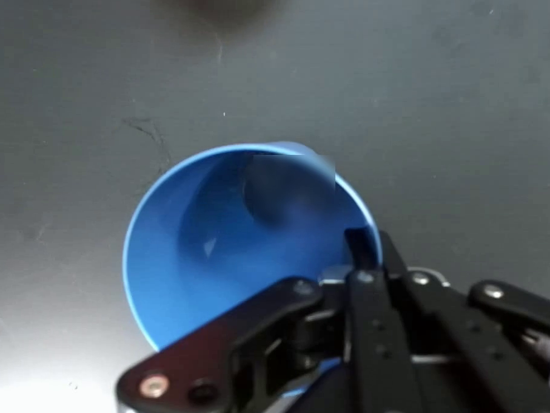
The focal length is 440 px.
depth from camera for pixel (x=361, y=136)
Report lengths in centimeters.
32 cm.
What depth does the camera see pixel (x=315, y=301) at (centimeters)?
Close to 12 cm.
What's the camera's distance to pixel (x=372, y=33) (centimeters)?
Maybe 31 cm.
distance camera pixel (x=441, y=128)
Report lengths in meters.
Looks like 0.32 m.
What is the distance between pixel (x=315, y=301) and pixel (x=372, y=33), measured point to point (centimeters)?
Approximately 25 cm.
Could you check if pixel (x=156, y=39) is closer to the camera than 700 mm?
yes
